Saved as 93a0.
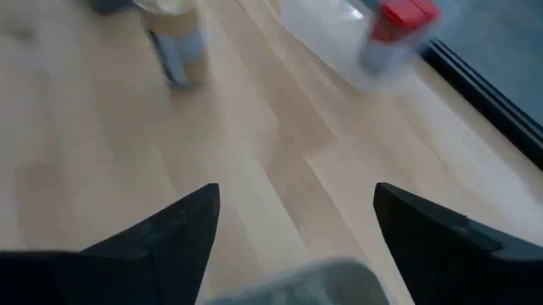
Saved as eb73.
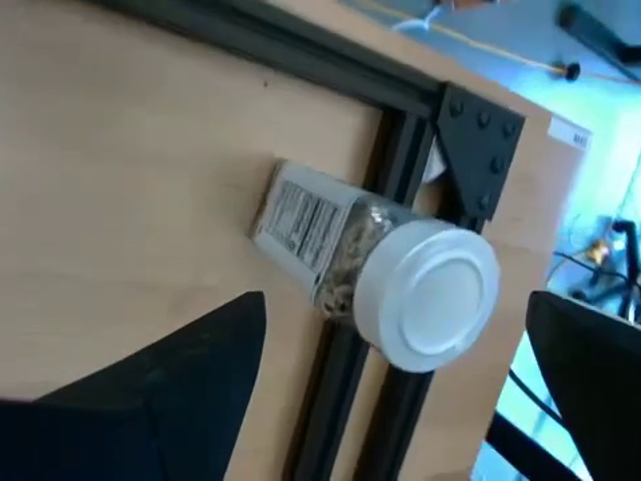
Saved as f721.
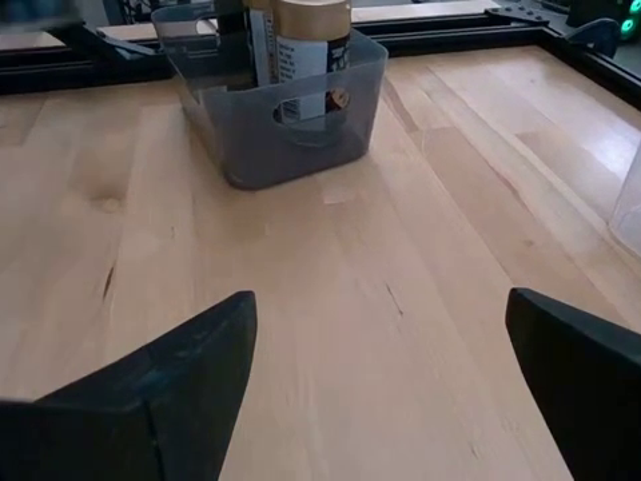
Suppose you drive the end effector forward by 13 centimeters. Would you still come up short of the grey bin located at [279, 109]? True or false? True.
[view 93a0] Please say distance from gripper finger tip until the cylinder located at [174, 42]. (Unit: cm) 23.8 centimeters.
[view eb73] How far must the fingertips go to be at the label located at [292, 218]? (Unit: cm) 8.5 centimeters.
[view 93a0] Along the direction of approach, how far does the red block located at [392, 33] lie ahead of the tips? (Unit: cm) 24.8 centimeters.
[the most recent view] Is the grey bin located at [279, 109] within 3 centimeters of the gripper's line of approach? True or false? False.
